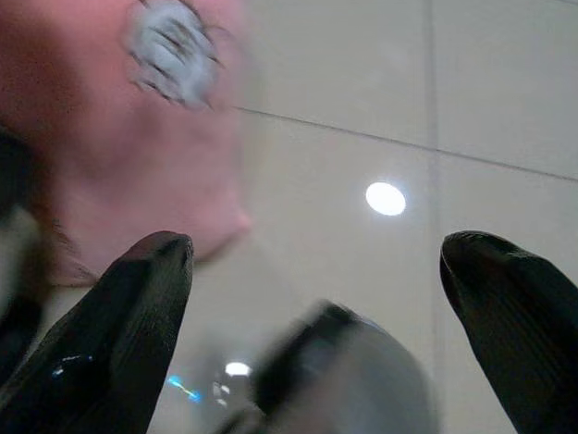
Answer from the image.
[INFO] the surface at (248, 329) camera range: 49 centimeters
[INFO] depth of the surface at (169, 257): 8 centimeters
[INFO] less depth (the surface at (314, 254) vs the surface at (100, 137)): The surface at (100, 137)
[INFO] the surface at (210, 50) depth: 30 centimeters
